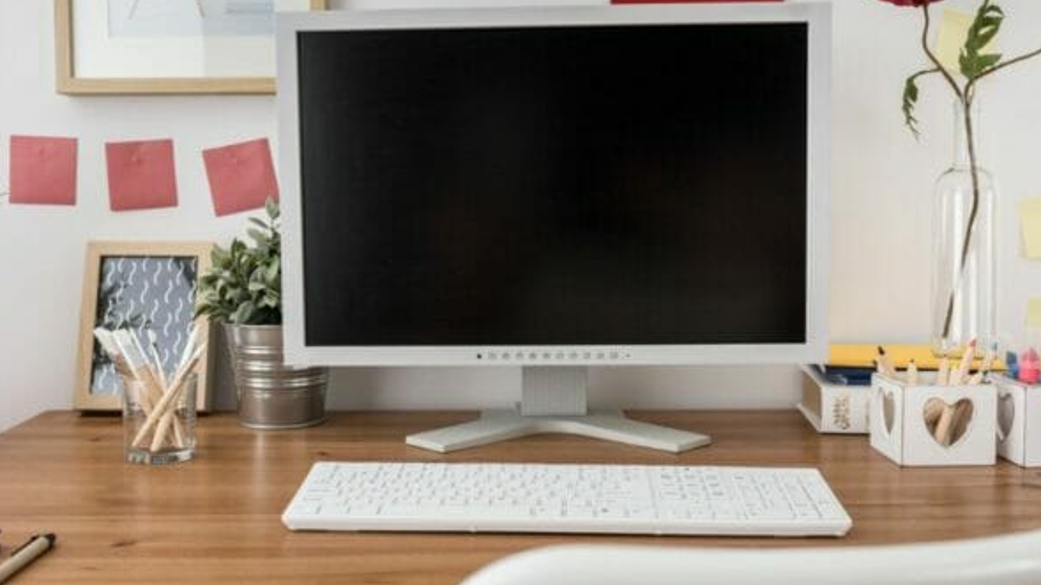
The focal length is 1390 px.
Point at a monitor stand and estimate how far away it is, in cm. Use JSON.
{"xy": [555, 416], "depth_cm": 136.7}
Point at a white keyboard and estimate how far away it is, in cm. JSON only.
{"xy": [564, 501], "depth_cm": 107.9}
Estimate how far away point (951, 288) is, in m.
1.391
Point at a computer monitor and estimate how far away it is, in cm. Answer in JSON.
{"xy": [554, 195], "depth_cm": 128.7}
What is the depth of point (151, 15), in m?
1.443
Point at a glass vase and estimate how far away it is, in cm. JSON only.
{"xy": [964, 248], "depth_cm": 138.7}
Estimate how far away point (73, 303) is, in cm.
148.0
